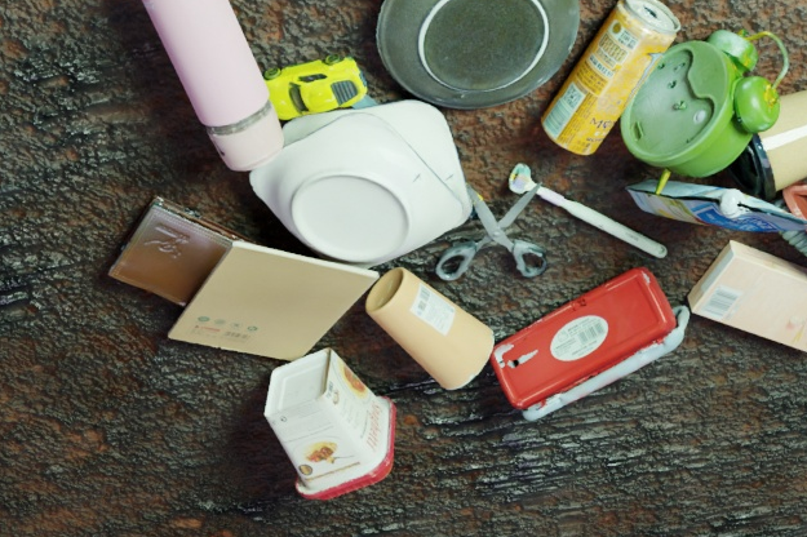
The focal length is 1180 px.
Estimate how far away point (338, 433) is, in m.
1.203
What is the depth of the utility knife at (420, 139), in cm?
111.1
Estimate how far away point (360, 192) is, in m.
1.066
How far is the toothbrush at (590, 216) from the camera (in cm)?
116.0
